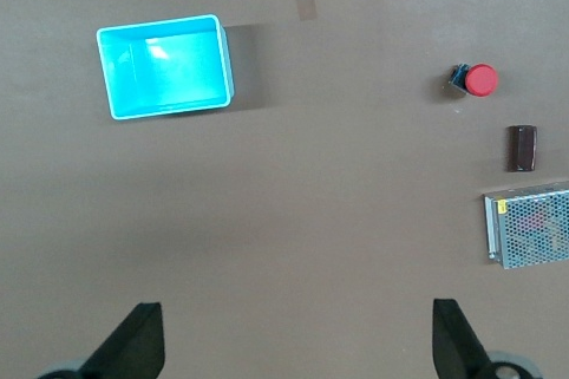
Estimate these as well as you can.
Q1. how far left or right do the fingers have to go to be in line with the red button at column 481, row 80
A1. 188 mm to the right

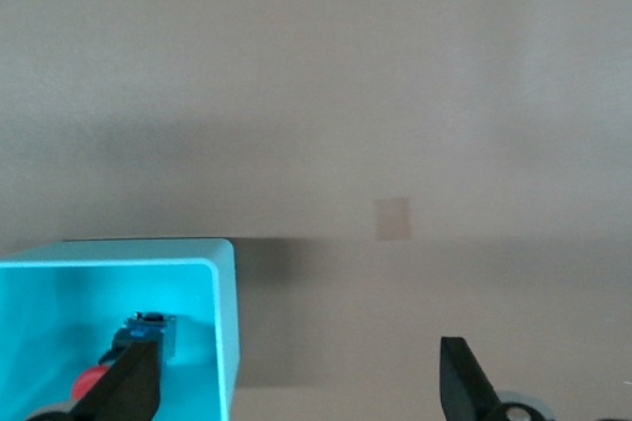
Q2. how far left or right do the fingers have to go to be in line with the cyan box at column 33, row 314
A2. 183 mm to the left

